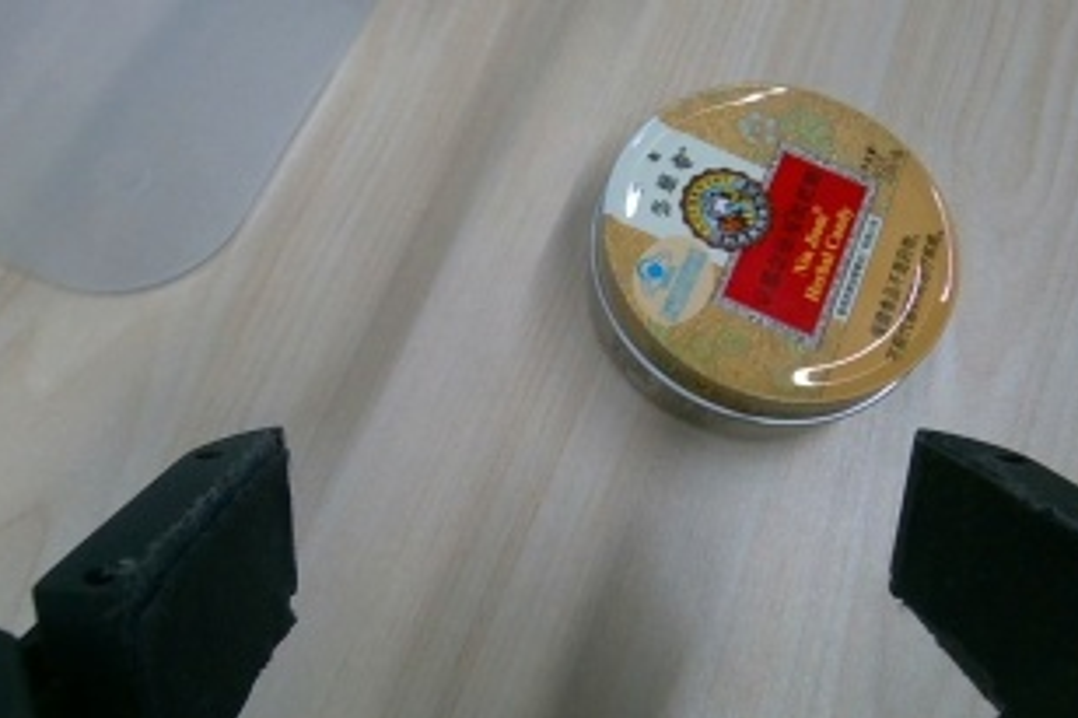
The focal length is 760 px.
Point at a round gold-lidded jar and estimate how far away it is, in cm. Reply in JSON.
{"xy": [771, 225], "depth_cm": 14.7}
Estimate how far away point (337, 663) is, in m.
0.140
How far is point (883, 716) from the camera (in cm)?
14.3
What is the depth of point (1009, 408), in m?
0.164
